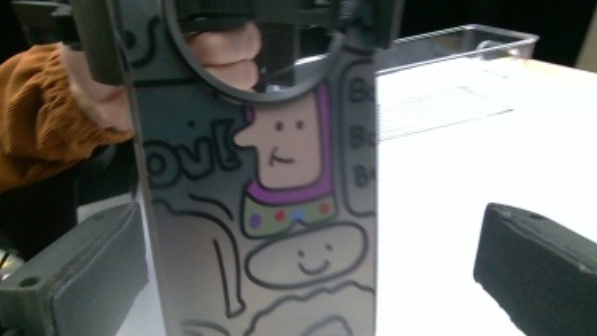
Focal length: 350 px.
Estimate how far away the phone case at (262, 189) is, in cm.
9.7
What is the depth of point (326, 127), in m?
0.095
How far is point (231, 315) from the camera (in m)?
0.099
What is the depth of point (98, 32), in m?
0.068
